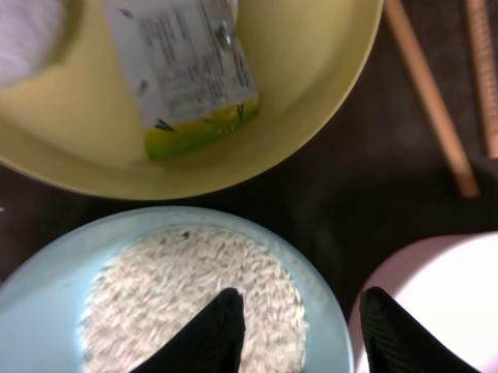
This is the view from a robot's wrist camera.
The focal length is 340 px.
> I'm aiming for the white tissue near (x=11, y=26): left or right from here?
left
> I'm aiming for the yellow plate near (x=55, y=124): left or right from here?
left
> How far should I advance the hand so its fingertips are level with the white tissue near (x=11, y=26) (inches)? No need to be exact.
about 2 in
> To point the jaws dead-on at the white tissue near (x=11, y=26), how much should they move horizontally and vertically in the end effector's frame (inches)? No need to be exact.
left: 4 in / up: 3 in
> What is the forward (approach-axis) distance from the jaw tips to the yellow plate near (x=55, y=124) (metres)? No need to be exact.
about 0.06 m
